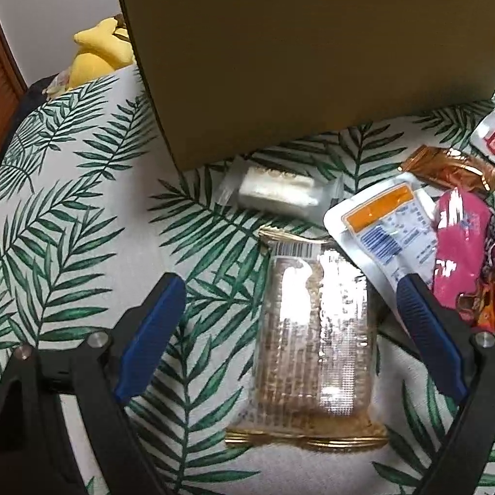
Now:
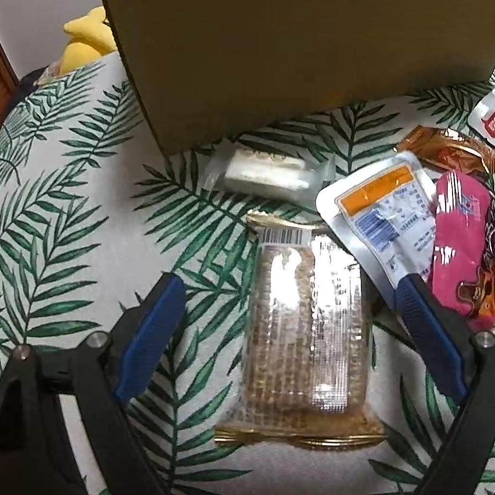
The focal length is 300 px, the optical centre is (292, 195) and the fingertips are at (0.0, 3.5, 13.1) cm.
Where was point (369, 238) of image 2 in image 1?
[374, 252]
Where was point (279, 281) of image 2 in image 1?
[290, 291]
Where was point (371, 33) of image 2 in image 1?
[377, 56]
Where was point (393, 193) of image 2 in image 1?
[395, 211]
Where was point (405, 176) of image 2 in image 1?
[406, 195]
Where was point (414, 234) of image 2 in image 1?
[416, 248]
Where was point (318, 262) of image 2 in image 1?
[326, 273]
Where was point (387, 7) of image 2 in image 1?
[392, 31]
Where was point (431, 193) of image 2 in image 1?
[431, 211]
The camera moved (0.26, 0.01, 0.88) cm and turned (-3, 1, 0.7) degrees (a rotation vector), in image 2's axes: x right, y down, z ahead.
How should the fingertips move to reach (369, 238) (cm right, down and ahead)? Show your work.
Match in image 1: (374, 252)
Lens distortion: small
With the camera's turn undone = (374, 252) rotated by (3, -1, -0.7) degrees = (368, 235)
Parallax in y = 235 - 238 = -3 px, too small to triangulate
Depth ~ 11.9 cm
Right of the camera = (x - centre x) * depth / focal length = (369 - 292) * 11.9 / 300 = 3.1 cm
Down from the camera = (y - centre y) * depth / focal length = (238 - 195) * 11.9 / 300 = 1.7 cm
Offset = (right, down, depth) - fingertips = (3.1, 1.7, 11.9) - (0.0, 3.5, 13.1) = (3.1, -1.8, -1.2) cm
Would closing now pinch that exact spot? no
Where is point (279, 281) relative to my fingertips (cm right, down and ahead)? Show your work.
Match in image 1: (290, 291)
Lens distortion: small
With the camera's turn undone = (290, 291) rotated by (3, -1, -0.7) degrees = (286, 274)
Parallax in x = 286 - 279 = 7 px, too small to triangulate
Depth ~ 11.1 cm
Right of the camera = (x - centre x) * depth / focal length = (279 - 292) * 11.1 / 300 = -0.5 cm
Down from the camera = (y - centre y) * depth / focal length = (281 - 195) * 11.1 / 300 = 3.2 cm
Offset = (right, down, depth) - fingertips = (-0.5, 3.2, 11.1) - (0.0, 3.5, 13.1) = (-0.5, -0.3, -2.0) cm
Would closing now pinch that exact spot? yes
